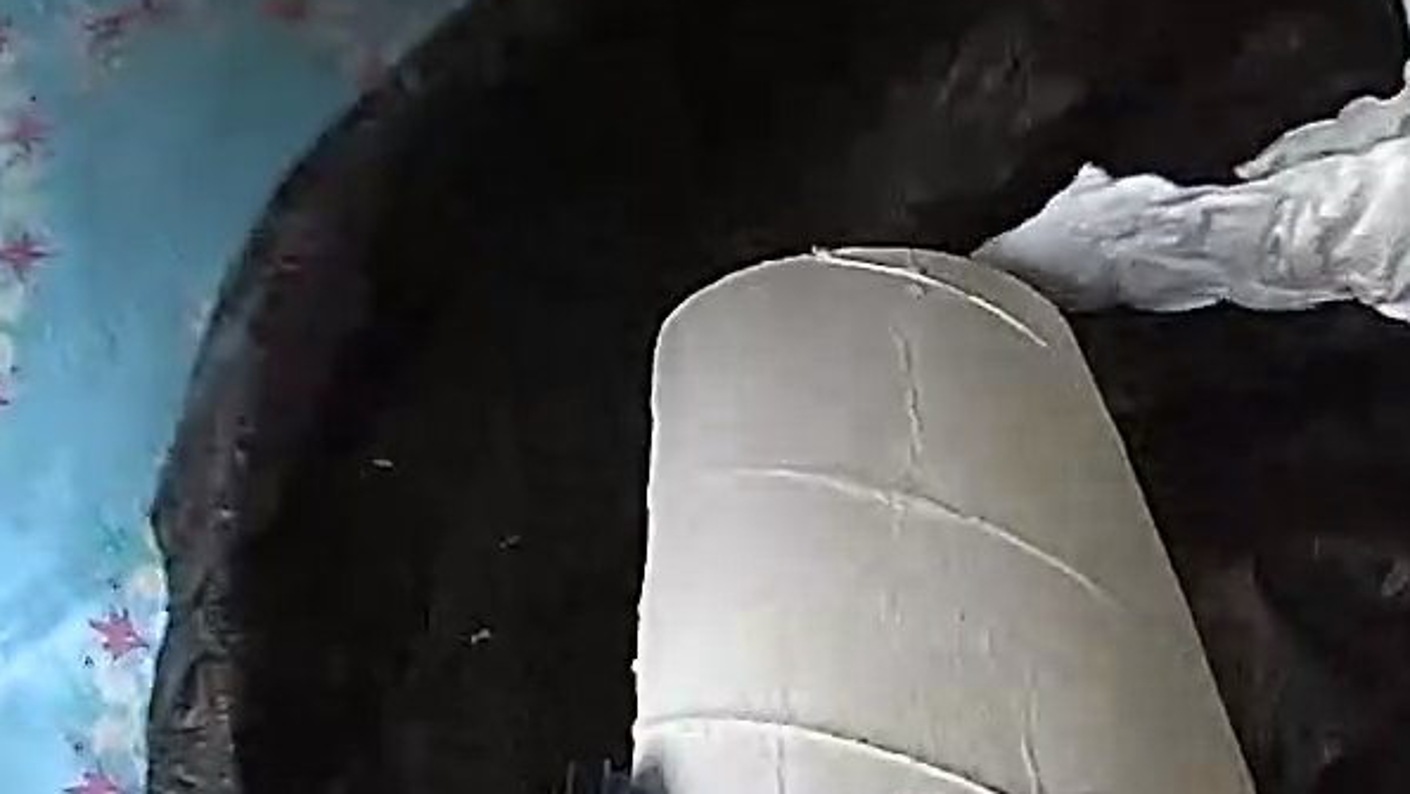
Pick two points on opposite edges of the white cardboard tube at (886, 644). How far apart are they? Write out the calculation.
Physical size ~ 5.3 cm
Opposite edges: (638, 644), (1200, 644)
Size in pixels = 1200 - 638 = 562 px
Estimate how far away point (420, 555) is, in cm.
17.5
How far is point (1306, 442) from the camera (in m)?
0.246
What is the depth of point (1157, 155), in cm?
23.2
